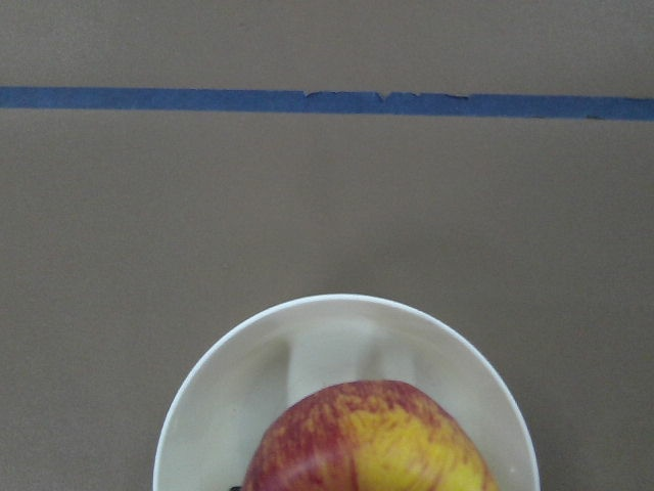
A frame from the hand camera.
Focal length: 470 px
Input: What's the length of the vector from the spot at pixel (300, 229) to the spot at pixel (631, 35)?
(1) 342mm
(2) 234mm
(3) 109mm
(4) 160mm
Output: 4
Input: Estimate how far from the lens the spot at pixel (157, 57) is.
(1) 92mm
(2) 139mm
(3) 61mm
(4) 210mm
Output: 4
Input: How far back from the lens is the spot at pixel (176, 254)?
(1) 54mm
(2) 204mm
(3) 105mm
Output: 2
Input: How far is the spot at pixel (227, 241) from me, looking through this camera?
(1) 316mm
(2) 203mm
Output: 2
Input: What distance is the spot at pixel (300, 229) from the camera at?
(1) 136mm
(2) 62mm
(3) 201mm
(4) 91mm
Output: 3
